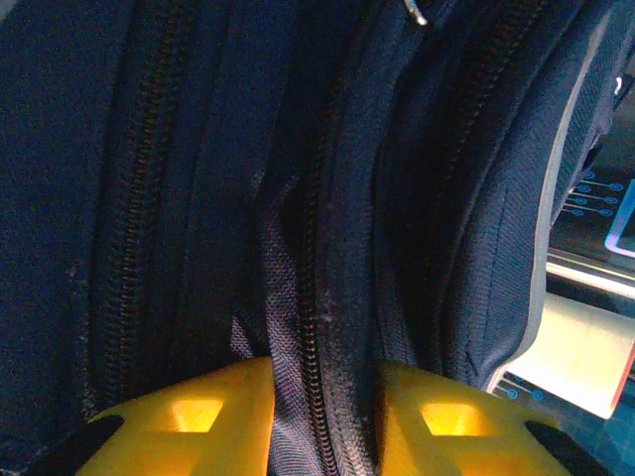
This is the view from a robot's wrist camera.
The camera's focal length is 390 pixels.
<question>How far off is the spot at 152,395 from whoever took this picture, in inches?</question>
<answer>About 2.8 in.</answer>
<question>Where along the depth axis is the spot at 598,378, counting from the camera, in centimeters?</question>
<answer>About 47.8 cm.</answer>
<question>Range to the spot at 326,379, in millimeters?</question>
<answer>About 83 mm.</answer>
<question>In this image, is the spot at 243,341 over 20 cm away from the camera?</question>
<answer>No.</answer>
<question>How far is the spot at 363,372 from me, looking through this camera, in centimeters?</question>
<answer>About 8.5 cm.</answer>
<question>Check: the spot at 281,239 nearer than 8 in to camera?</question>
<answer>Yes.</answer>
